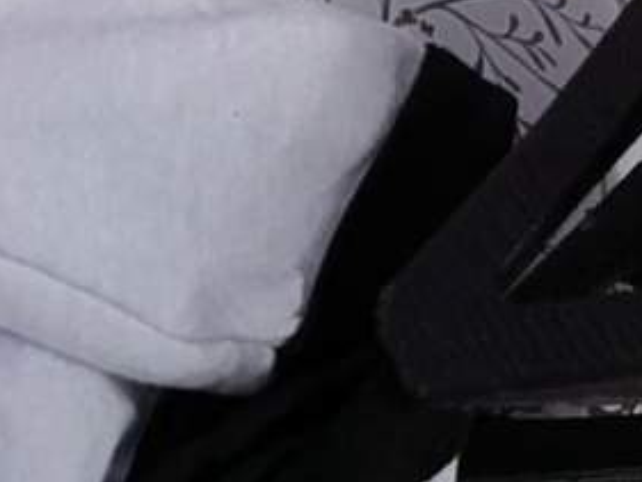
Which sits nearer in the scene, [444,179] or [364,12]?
[444,179]

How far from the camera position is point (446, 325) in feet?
0.306

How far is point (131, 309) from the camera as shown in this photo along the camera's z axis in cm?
8.9

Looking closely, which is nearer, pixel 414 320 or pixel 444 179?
pixel 414 320

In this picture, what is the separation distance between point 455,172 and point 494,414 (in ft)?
0.130

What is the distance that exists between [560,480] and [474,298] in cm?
3.8

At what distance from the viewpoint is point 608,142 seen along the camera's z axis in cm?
9.5

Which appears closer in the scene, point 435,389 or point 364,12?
point 435,389

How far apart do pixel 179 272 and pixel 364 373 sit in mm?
28

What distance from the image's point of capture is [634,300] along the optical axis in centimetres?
8.6

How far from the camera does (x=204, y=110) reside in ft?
0.336

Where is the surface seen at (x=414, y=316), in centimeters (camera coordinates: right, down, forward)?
(1.2, 0.9, 9.5)

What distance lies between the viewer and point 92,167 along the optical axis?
0.090 meters

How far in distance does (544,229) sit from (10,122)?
6.6 centimetres

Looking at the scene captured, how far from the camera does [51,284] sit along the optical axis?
8.4cm

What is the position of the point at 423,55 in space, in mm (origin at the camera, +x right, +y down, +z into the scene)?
(18, -33, 136)

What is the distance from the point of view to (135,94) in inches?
3.82

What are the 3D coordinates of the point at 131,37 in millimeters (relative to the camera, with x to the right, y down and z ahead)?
(-25, -28, 100)

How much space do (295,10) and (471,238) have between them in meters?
0.048

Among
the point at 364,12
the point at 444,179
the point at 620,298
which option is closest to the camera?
the point at 620,298

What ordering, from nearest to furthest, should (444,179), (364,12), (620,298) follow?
(620,298), (444,179), (364,12)

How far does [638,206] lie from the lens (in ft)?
0.398
